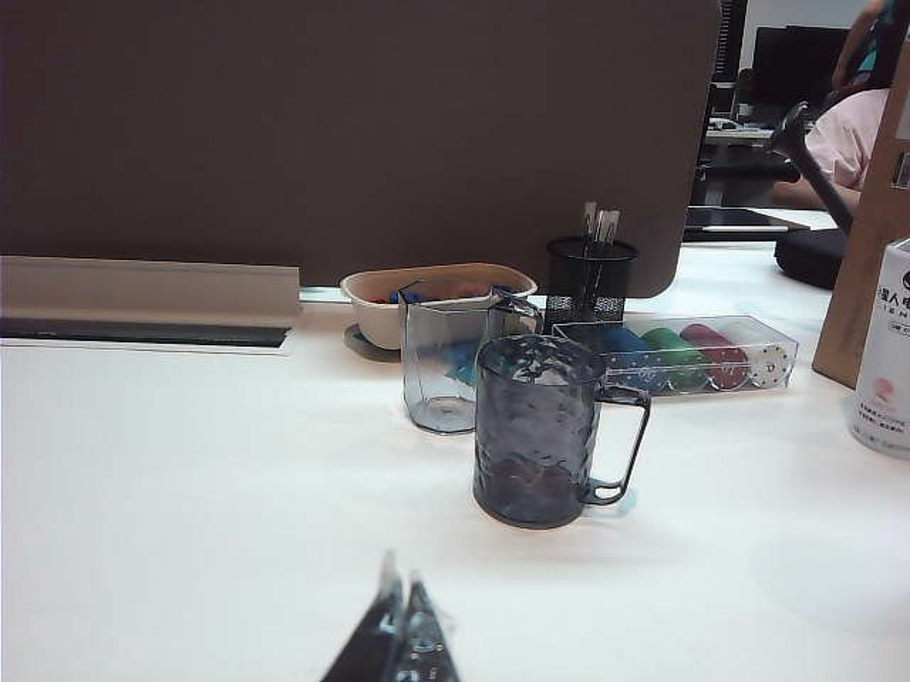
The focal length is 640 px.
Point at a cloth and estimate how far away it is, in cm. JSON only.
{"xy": [842, 138], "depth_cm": 159.1}
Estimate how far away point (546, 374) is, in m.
0.424
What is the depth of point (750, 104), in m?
3.674
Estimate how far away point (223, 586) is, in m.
0.338
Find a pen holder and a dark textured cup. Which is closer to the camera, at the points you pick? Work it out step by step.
Pen holder: pixel (589, 283), depth ≈ 63.7 cm
Dark textured cup: pixel (542, 391), depth ≈ 35.4 cm
Comparison: 35.4 < 63.7
Closer to the camera: dark textured cup
